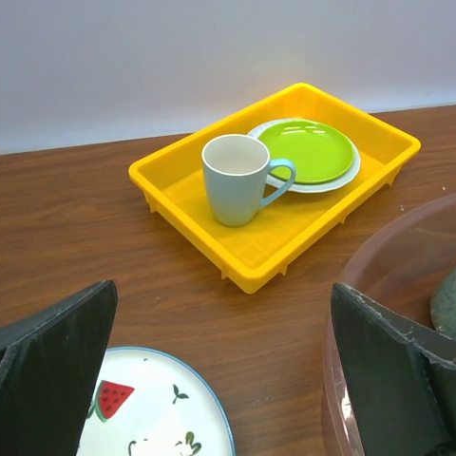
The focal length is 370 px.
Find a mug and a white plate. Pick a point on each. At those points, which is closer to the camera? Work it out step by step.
Mug: at (237, 163), depth ≈ 48.5 cm
White plate: at (163, 410), depth ≈ 32.2 cm
Comparison: 32.2 < 48.5
Closer to the camera: white plate
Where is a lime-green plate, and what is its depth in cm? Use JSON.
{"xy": [322, 154], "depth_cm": 56.8}
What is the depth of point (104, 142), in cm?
66.4
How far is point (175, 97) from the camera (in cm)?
63.8
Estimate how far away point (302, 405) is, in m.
0.367
